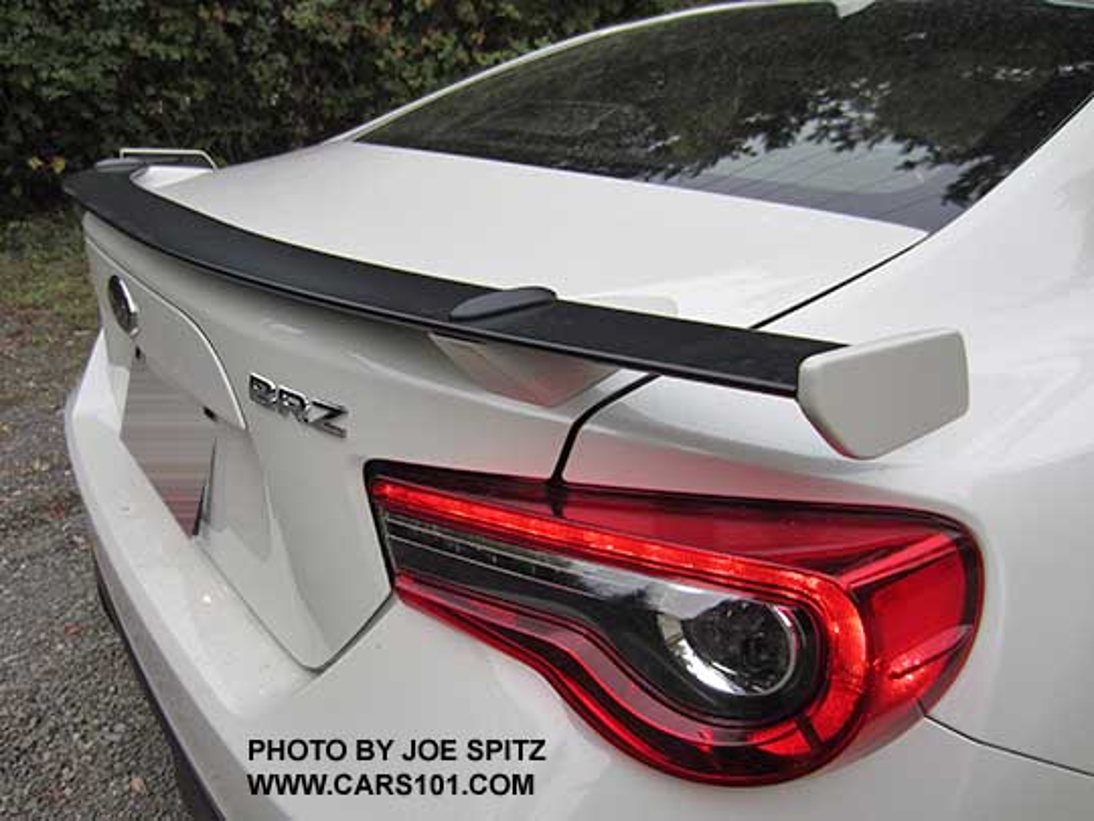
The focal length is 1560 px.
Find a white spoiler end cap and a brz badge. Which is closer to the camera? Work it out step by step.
White spoiler end cap: pixel (886, 392), depth ~ 109.8 cm
Brz badge: pixel (296, 406), depth ~ 134.2 cm
Depths: 109.8 < 134.2
Answer: white spoiler end cap
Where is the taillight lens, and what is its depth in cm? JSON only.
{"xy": [697, 613], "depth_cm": 119.2}
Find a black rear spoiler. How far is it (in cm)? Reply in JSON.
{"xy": [473, 305], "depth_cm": 119.4}
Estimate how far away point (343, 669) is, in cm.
133.5
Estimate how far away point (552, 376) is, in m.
1.190
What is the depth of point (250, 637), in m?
1.494
